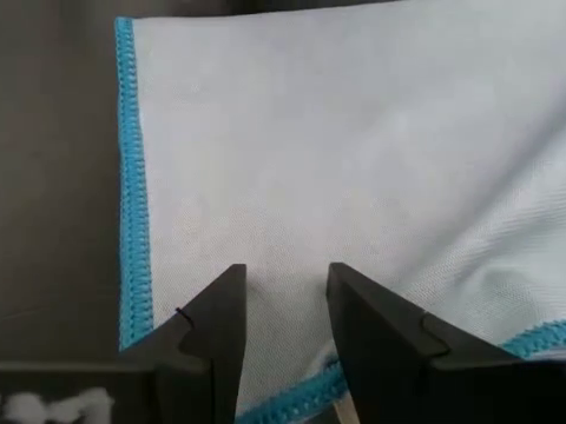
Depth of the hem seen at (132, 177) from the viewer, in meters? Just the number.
0.121
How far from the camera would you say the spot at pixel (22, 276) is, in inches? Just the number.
4.1
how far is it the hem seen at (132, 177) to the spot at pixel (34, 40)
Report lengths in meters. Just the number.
0.087
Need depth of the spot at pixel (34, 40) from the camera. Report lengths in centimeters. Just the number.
15.0
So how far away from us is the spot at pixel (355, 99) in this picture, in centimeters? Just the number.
15.2
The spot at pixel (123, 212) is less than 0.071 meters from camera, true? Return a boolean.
false
